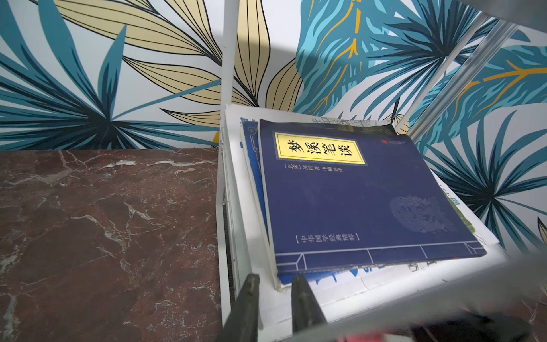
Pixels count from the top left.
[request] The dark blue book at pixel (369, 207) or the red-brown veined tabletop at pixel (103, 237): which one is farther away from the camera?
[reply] the red-brown veined tabletop
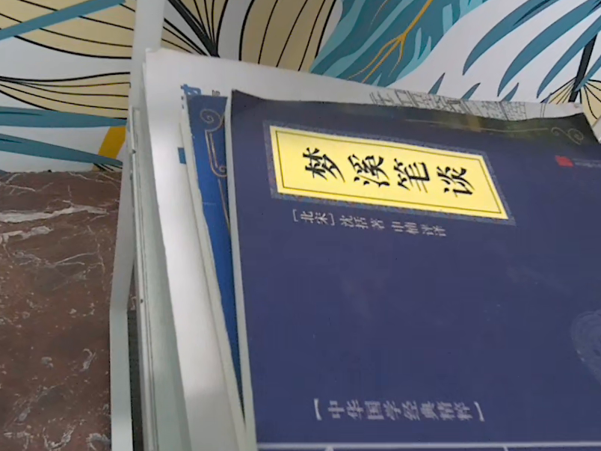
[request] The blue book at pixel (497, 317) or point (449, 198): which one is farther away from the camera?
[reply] point (449, 198)
